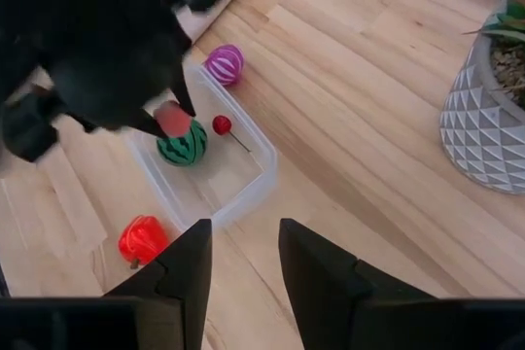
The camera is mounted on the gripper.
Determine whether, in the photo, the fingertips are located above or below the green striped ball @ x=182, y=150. below
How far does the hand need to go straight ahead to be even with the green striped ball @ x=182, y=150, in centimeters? ~25.6 centimeters
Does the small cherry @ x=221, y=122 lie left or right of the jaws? left
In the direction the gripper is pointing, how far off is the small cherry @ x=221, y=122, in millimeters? ~302 millimeters
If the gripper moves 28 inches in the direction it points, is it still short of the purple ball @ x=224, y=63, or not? no
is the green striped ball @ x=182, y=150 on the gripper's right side no
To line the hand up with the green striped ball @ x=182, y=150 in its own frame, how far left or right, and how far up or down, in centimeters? left 5.6 centimeters and down 4.2 centimeters
